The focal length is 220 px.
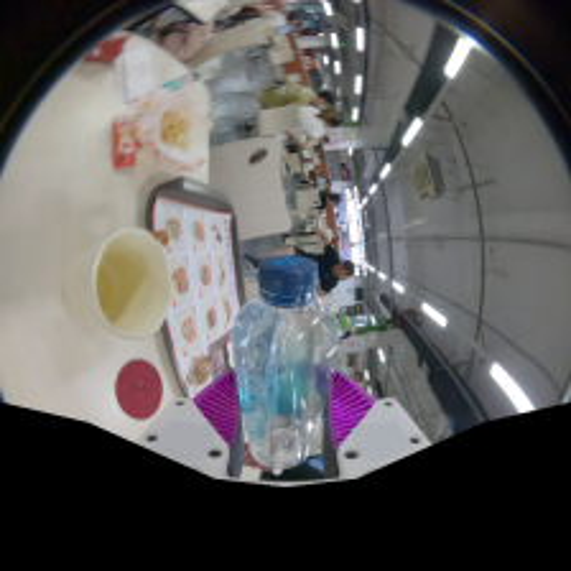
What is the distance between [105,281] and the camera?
18.1cm

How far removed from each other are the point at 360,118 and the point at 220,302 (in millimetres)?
7330

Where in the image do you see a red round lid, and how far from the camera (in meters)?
[138, 388], 0.223 meters

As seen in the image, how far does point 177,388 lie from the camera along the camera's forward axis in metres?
0.301

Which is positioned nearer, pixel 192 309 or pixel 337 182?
pixel 192 309

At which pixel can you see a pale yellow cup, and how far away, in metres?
[131, 281], 0.191 metres

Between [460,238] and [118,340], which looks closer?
[118,340]

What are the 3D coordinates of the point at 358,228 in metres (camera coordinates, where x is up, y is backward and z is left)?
(1.770, -6.632, -2.245)

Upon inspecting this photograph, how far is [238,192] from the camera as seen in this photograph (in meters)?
0.658

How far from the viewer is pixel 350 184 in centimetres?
636.0

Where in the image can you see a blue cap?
(289, 281)

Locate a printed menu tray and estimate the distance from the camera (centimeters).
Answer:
[197, 256], 38.6 centimeters

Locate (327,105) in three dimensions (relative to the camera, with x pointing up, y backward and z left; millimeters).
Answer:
(1977, -1829, -450)

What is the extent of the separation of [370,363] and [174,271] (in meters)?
7.681

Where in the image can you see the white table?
[65, 192]

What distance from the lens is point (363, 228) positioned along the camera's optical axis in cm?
664.9

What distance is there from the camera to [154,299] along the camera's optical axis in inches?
7.37

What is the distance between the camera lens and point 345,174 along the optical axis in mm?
6324

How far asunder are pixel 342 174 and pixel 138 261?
730.5 cm

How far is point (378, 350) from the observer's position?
6702mm

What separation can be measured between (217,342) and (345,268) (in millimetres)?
2203

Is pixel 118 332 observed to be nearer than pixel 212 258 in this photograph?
Yes
